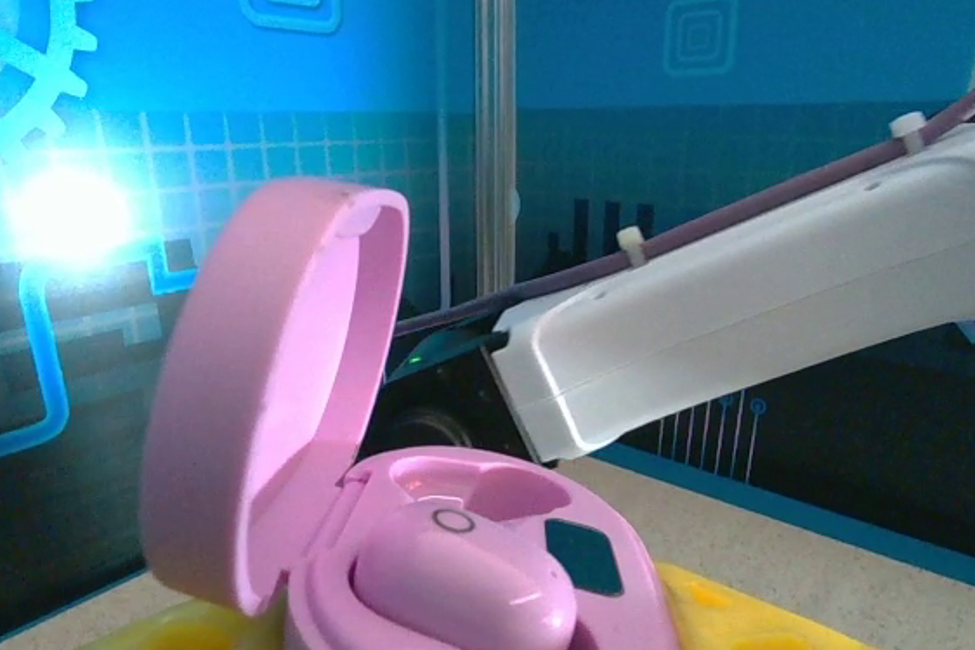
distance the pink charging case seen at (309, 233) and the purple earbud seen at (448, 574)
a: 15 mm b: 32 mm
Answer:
b
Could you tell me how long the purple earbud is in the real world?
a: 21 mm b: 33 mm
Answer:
a
